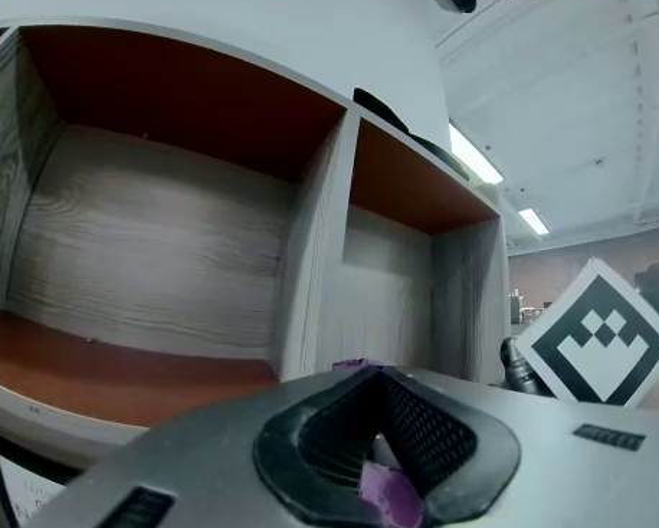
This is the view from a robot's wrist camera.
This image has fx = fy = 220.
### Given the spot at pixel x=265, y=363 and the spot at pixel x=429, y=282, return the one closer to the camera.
the spot at pixel x=265, y=363

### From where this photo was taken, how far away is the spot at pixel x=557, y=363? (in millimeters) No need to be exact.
roughly 57 mm

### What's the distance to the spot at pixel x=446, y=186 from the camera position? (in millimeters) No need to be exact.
roughly 210 mm

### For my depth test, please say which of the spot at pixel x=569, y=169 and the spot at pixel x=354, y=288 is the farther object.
the spot at pixel x=569, y=169

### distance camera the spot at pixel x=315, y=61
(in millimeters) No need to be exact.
roughly 306 mm

